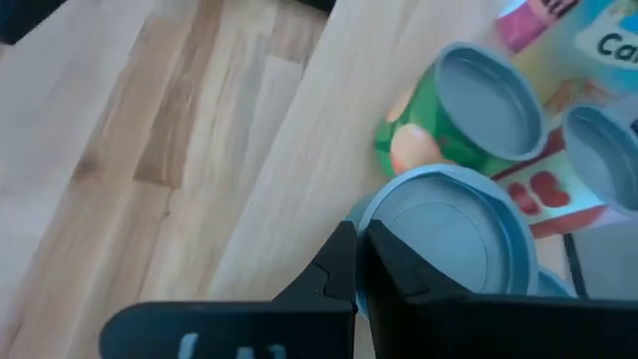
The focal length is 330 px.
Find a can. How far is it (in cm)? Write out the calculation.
Location: (592, 151)
Edge pixels: (550, 135), (608, 219)
Span in pixels = sqrt((608 - 550)^2 + (219 - 135)^2) = 102 px
True span: about 4.6 cm
Distance = focal length * true span / span in pixels = 330 * 4.6 / 102 = 14.9 cm
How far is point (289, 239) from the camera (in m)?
0.141
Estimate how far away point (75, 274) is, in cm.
23.1
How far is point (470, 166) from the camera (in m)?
0.137
